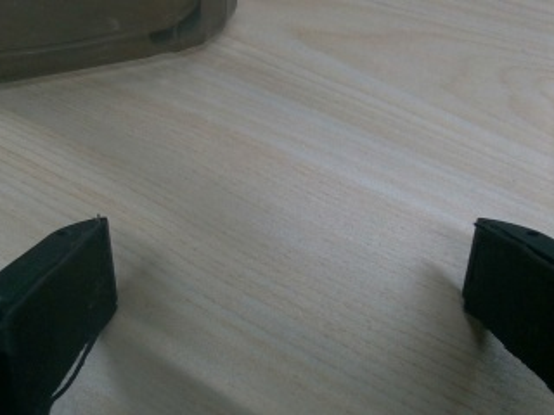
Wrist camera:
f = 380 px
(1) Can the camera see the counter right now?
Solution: Yep.
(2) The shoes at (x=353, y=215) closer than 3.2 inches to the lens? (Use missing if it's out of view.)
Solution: missing
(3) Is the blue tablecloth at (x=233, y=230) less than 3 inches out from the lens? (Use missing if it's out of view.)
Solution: missing
